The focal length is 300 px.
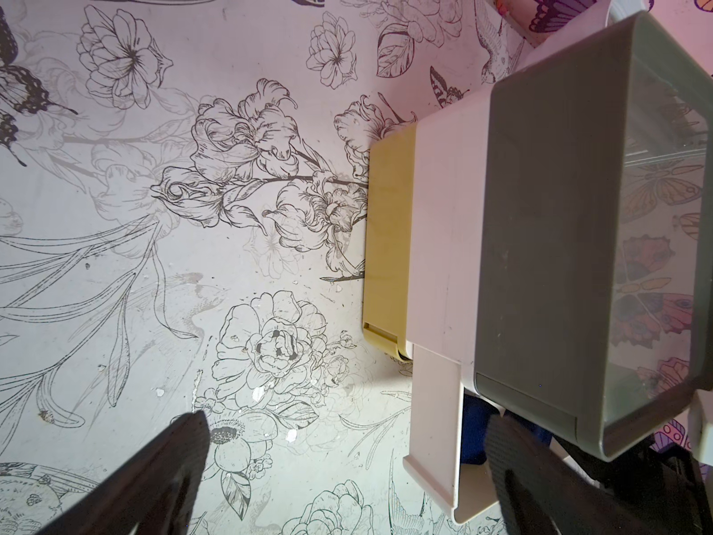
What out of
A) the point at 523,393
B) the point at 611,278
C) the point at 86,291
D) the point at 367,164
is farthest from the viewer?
the point at 367,164

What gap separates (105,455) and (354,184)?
0.979 feet

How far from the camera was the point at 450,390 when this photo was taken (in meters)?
0.223

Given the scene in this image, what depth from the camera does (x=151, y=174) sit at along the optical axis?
0.742ft

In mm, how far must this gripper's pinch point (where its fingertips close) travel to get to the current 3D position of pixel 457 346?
138

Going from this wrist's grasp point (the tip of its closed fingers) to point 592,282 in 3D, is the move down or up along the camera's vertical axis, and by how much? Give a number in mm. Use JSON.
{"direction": "up", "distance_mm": 42}

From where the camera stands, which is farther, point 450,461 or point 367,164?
point 367,164

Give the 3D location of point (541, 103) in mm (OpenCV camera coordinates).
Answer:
(101, -85, 166)

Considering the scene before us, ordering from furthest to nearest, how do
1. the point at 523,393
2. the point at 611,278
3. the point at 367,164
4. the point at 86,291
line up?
the point at 367,164
the point at 86,291
the point at 523,393
the point at 611,278

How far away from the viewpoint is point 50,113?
19.5 centimetres

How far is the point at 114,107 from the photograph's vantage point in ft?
0.695

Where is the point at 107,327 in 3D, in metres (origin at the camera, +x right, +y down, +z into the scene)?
(-0.186, 0.042, 0.219)

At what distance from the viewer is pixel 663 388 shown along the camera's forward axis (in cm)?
20.2

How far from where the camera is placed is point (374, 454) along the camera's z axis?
0.351 m

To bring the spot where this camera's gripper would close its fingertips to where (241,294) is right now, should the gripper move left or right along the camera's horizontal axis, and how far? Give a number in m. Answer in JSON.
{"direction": "left", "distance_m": 0.100}

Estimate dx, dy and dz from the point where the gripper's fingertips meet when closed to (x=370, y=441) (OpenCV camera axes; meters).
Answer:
(0.017, 0.137, 0.250)

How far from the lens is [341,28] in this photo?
293 millimetres

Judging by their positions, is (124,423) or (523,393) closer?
(523,393)

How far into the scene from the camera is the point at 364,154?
316mm

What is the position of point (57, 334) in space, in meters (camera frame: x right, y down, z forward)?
(-0.210, 0.044, 0.206)

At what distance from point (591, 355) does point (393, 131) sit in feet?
0.885

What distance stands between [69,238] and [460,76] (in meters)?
0.424

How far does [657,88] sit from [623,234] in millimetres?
83

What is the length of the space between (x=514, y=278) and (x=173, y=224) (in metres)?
0.248

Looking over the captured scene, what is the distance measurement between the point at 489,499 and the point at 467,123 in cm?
27.7

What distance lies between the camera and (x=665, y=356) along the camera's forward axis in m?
0.198

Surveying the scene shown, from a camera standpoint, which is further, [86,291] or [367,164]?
[367,164]
